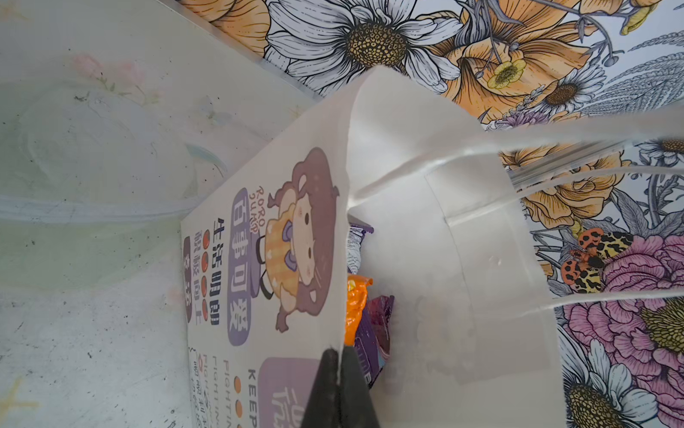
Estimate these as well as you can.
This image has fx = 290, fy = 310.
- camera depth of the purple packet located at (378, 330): 25.3 cm
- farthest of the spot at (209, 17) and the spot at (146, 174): The spot at (209, 17)
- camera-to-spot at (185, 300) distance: 28.8 cm
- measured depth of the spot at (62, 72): 28.2 cm
